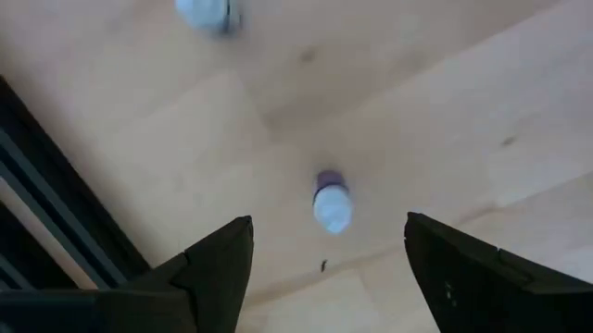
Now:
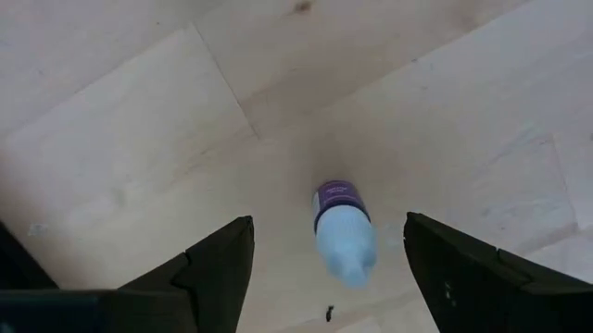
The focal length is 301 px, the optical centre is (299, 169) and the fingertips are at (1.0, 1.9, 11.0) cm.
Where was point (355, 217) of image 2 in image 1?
[340, 194]
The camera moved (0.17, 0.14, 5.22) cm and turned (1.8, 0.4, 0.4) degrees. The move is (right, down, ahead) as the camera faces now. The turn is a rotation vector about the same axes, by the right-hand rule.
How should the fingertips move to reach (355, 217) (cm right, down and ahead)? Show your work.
Match in image 1: (340, 194)
Lens distortion: small
Corrected for the turn = (340, 194) rotated by (-1.8, -0.4, -0.4) degrees = (338, 203)
Disparity in x = 338 - 355 = -17 px
Pixels from centre = 338 - 299 = 39 px
Depth = (focal length × move right - pixels from centre × move ahead) / disparity = (301 × 0.17 - 39 × 5.22) / (-17) = (51.17 - 203.58) / (-17) = -152.41 / (-17) = 9.0 cm
Right of the camera = (x - centre x) × depth / focal length = (355 - 299) × 9.0 / 301 = 1.7 cm
Down from the camera = (y - centre y) × depth / focal length = (217 - 169) × 9.0 / 301 = 1.4 cm
From the fingertips = (right, down, depth) - fingertips = (1.7, 1.4, 9.0) - (1.0, 1.9, 11.0) = (0.7, -0.5, -2.0) cm
Between the fingers? maybe
